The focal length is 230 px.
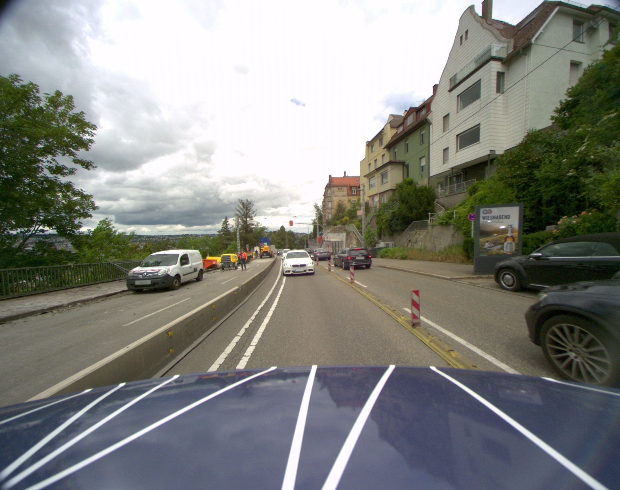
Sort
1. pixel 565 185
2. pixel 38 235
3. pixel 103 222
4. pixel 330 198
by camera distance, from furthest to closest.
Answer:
pixel 330 198 > pixel 103 222 > pixel 38 235 > pixel 565 185

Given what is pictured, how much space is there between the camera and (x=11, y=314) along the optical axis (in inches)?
271

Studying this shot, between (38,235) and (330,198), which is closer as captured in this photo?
(38,235)

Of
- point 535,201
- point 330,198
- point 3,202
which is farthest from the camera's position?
point 330,198

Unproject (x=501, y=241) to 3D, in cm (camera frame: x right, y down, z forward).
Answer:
(694, -11, 814)

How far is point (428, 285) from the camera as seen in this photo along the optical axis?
8.55 m

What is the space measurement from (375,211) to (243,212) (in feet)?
148

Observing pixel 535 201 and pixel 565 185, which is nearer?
pixel 565 185

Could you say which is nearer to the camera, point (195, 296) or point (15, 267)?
point (195, 296)

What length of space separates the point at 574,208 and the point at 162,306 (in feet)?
55.1

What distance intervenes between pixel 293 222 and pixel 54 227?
1207 inches

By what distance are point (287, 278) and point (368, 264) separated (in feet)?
15.7

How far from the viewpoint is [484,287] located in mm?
7371

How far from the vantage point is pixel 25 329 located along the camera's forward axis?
5787mm

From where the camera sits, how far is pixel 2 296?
970 cm

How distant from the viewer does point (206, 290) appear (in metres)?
10.2

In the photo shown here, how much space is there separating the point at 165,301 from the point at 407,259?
630 inches

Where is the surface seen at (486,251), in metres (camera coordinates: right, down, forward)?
(6.49, 0.25, 8.29)

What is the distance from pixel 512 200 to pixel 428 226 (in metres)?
7.34

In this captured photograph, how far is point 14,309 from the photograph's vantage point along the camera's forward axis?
24.4ft

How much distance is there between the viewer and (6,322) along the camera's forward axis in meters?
6.15

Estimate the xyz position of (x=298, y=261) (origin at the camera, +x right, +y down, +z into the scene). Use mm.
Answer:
(-638, 967, 13409)

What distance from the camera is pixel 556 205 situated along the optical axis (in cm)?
1007
